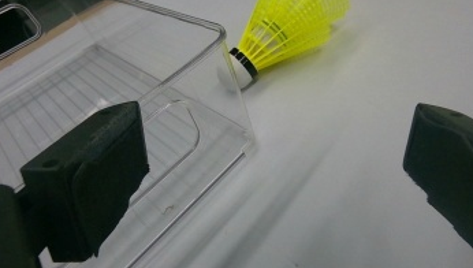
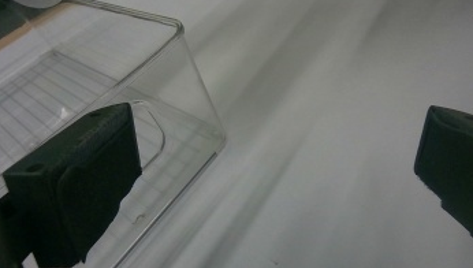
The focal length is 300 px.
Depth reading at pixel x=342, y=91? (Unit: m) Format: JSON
{"answer_m": 0.183}
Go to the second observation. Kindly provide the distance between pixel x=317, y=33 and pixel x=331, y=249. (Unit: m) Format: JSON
{"answer_m": 0.165}
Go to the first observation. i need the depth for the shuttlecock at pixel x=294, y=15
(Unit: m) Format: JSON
{"answer_m": 0.206}
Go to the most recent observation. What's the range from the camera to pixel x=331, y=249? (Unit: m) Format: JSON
{"answer_m": 0.127}
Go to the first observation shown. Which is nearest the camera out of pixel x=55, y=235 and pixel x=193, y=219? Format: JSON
{"answer": "pixel x=55, y=235"}
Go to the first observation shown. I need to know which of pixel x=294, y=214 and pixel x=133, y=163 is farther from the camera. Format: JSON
{"answer": "pixel x=294, y=214"}
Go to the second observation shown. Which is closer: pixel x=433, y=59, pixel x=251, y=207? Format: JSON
{"answer": "pixel x=251, y=207"}
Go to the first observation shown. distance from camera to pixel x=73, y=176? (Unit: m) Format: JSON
{"answer_m": 0.066}
